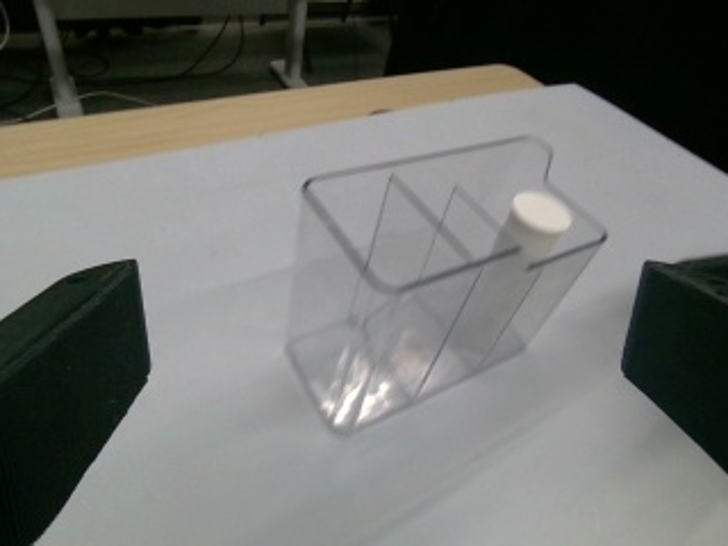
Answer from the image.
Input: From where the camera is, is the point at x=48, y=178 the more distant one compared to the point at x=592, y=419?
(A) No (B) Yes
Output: B
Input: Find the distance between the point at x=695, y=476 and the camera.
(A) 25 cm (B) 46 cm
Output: A
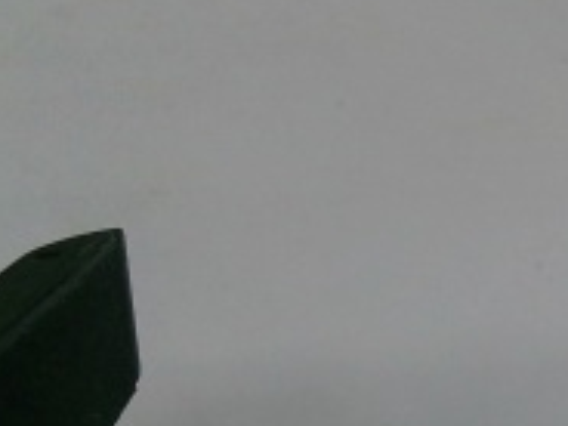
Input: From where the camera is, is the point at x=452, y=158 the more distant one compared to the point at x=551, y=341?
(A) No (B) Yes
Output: B
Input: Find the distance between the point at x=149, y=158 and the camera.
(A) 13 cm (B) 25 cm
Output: B
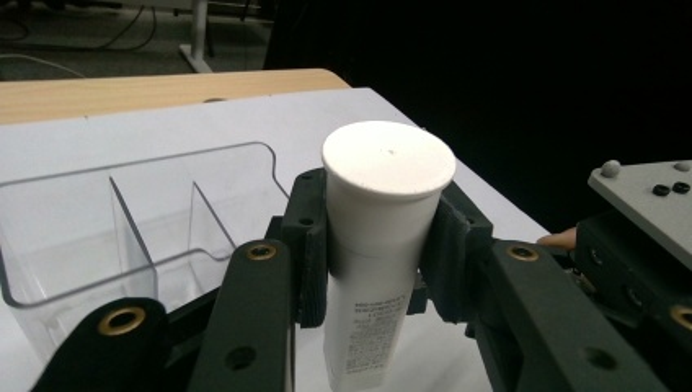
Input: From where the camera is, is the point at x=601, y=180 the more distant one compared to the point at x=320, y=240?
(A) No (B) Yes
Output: B
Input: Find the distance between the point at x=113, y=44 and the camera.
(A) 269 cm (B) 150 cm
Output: B
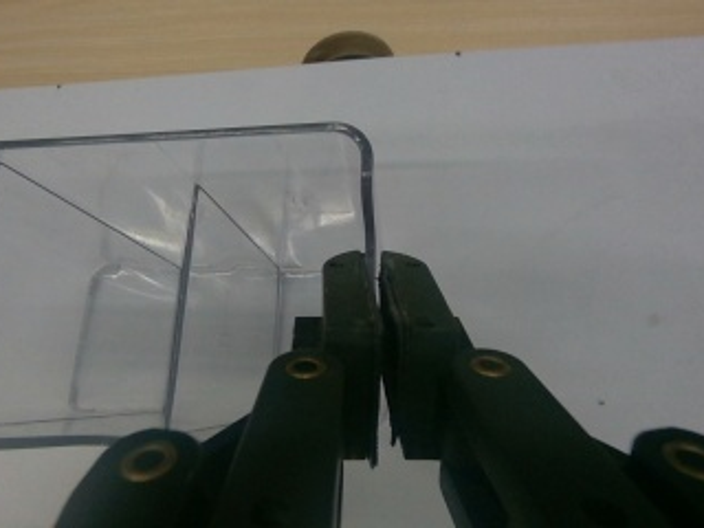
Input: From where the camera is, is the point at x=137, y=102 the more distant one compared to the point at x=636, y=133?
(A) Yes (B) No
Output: A
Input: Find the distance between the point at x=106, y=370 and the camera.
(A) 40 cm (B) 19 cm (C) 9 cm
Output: B
